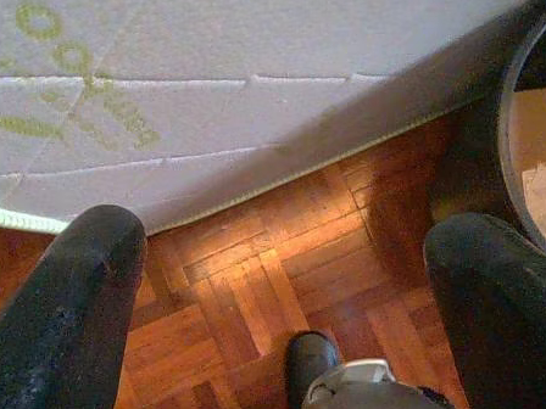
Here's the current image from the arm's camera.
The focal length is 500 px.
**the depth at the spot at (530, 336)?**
69 mm

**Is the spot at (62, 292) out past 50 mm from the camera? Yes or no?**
Yes

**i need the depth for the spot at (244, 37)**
212 mm

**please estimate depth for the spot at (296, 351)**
613 mm

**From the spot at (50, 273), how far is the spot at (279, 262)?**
568 mm

